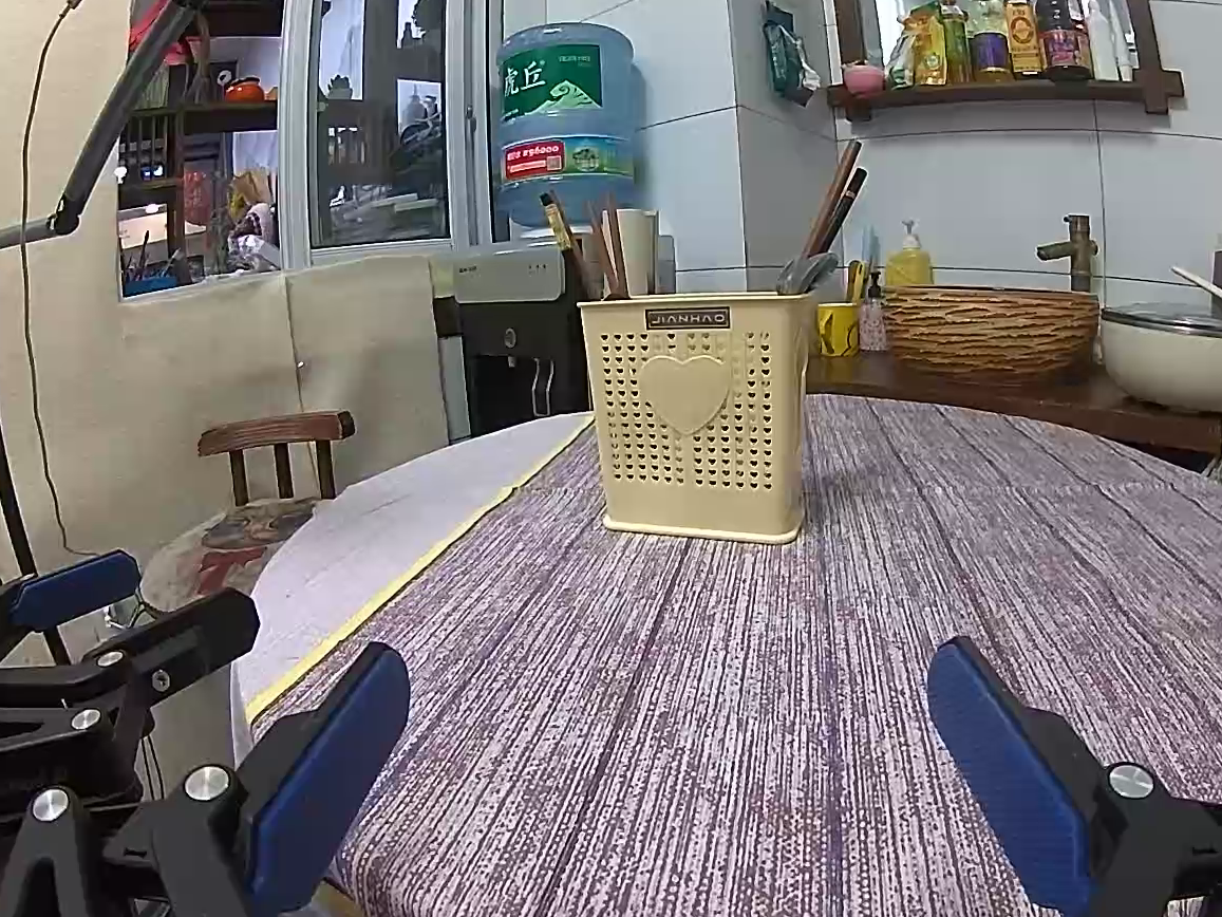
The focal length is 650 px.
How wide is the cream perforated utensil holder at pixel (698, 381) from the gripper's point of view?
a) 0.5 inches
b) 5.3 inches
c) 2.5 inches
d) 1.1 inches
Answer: b) 5.3 inches
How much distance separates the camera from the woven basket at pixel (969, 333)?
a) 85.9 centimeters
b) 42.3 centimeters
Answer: a) 85.9 centimeters
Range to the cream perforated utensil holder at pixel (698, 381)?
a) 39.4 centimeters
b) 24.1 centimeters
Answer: a) 39.4 centimeters
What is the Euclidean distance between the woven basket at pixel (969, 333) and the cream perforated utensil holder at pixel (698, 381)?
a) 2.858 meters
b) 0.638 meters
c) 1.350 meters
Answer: b) 0.638 meters
